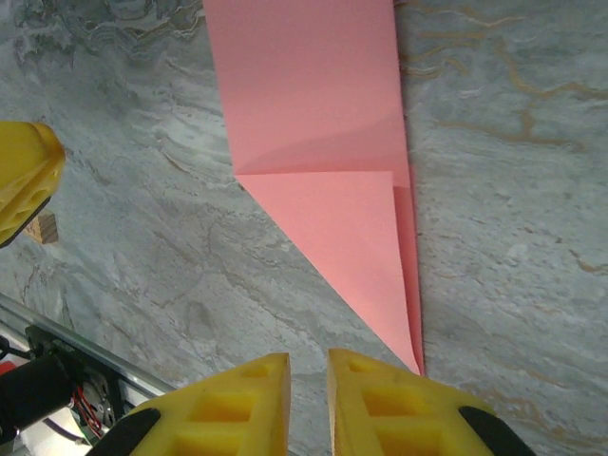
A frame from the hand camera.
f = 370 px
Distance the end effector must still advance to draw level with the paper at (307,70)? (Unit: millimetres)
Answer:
109 mm
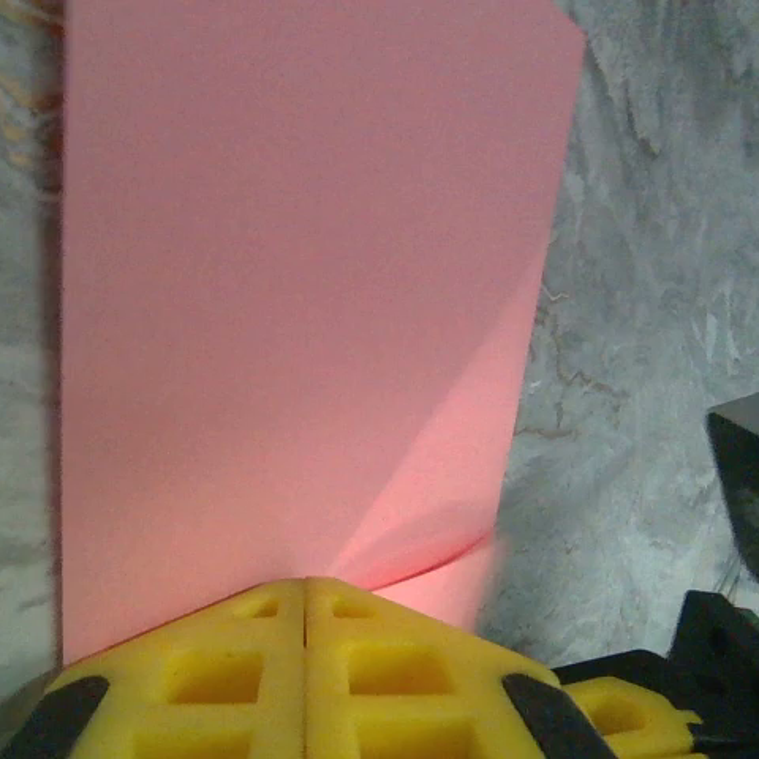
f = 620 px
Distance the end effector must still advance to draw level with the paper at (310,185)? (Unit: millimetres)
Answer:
18 mm
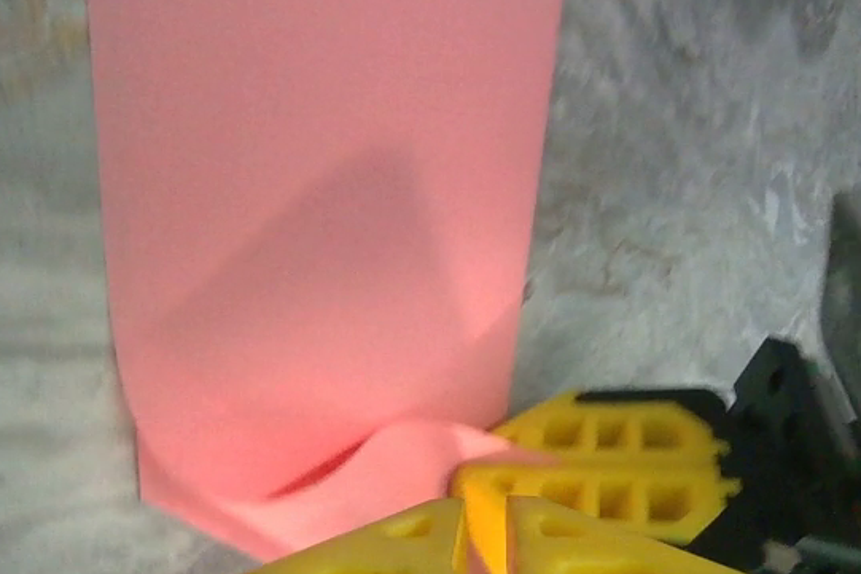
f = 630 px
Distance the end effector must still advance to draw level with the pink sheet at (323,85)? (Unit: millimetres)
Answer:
49 mm
